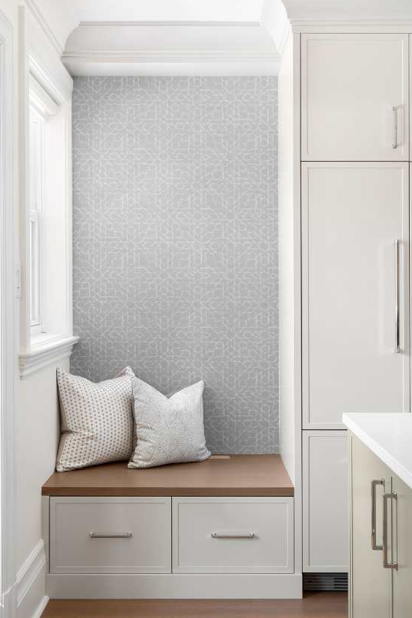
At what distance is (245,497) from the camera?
2759 millimetres

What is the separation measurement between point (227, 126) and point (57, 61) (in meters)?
0.91

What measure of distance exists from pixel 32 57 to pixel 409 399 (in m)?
2.15

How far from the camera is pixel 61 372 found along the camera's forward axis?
3002mm

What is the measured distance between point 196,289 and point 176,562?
1328mm

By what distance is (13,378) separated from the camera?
2.27 m

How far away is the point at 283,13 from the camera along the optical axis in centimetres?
272

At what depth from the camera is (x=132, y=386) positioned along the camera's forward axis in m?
3.05

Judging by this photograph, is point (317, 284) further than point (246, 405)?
No

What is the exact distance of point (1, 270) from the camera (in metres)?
2.16

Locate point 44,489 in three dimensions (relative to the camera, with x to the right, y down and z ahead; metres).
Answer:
(-0.70, 0.78, 2.74)

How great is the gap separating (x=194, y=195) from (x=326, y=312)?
1.01 metres

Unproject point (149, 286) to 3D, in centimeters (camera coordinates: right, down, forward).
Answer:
(-29, -12, 331)

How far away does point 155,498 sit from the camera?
2747mm

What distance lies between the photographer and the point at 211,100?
3298mm

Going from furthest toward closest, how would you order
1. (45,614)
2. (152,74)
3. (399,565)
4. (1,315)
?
(152,74) → (45,614) → (1,315) → (399,565)

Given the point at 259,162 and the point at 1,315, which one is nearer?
the point at 1,315

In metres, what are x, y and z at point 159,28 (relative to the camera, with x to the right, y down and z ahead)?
(-0.23, -1.36, 3.04)

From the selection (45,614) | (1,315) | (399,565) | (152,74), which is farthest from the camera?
(152,74)

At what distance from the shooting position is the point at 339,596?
109 inches

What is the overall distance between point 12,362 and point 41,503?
2.65 feet

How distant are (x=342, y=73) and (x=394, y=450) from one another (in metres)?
1.85

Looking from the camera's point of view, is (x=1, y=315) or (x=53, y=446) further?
(x=53, y=446)
